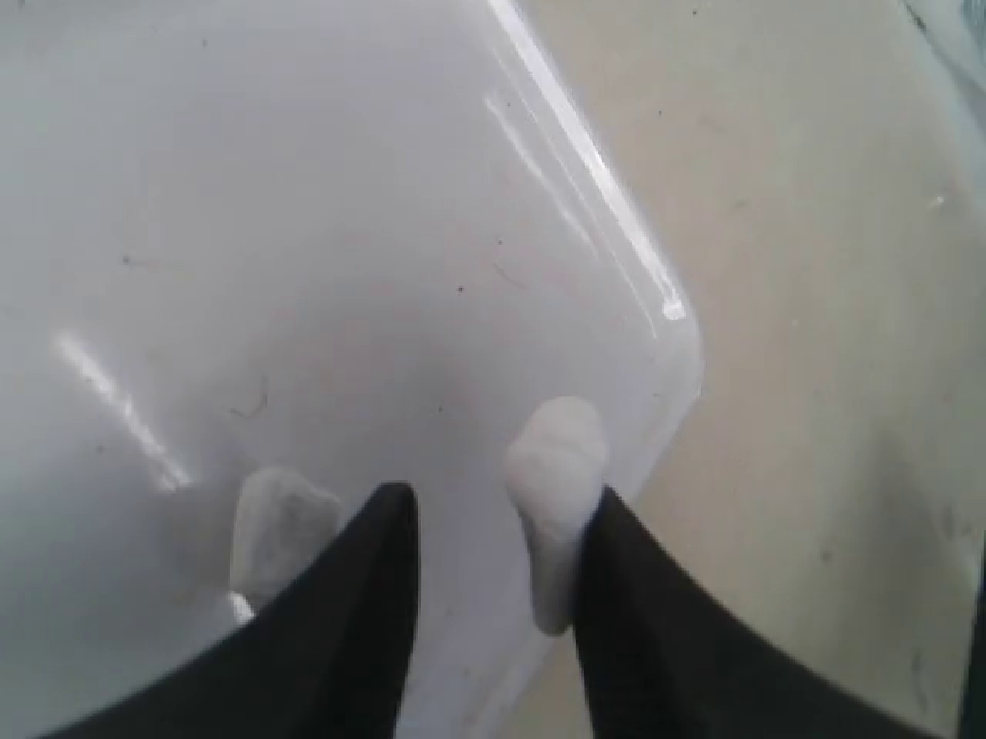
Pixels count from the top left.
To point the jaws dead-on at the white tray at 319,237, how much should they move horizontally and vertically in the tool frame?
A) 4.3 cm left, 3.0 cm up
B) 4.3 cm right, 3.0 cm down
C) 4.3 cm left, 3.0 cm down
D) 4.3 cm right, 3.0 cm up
A
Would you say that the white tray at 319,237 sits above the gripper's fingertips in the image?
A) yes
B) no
A
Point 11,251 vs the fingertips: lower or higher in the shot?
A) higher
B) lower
A
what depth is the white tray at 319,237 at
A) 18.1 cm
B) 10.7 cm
A
